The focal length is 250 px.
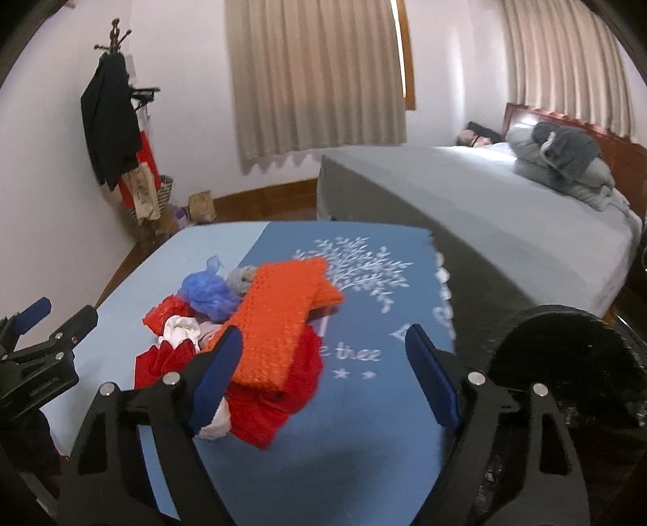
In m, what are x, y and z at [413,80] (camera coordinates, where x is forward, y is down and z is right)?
(1.848, -1.849, 0.886)

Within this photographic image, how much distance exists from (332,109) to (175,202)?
1.615 m

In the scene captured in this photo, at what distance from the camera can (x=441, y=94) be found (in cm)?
199.5

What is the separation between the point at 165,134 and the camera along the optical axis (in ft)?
5.129

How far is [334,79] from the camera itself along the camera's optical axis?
165.7 centimetres

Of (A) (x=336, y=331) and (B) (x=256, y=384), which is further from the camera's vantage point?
(A) (x=336, y=331)

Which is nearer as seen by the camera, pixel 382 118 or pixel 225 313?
pixel 225 313

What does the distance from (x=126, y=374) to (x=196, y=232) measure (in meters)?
0.392

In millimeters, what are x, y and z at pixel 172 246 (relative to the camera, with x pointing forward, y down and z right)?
(498, -45, -357)

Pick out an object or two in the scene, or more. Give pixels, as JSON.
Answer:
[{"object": "black liner", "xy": [565, 364]}]

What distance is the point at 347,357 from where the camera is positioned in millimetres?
244

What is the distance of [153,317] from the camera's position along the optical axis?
0.798ft

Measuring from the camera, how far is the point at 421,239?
1.402 feet

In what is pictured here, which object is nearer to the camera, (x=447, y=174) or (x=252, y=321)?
(x=252, y=321)

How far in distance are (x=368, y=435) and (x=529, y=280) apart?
455mm

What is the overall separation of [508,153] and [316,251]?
222.7 cm

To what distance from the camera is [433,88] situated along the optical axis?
194.3 centimetres

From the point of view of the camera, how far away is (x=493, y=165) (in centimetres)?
125.3
